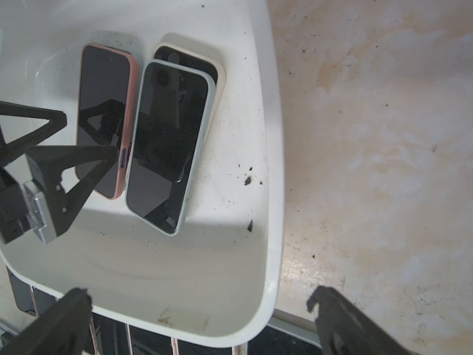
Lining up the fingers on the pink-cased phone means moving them 106 millimeters left and 60 millimeters up.
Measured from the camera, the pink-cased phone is 242 millimeters away.
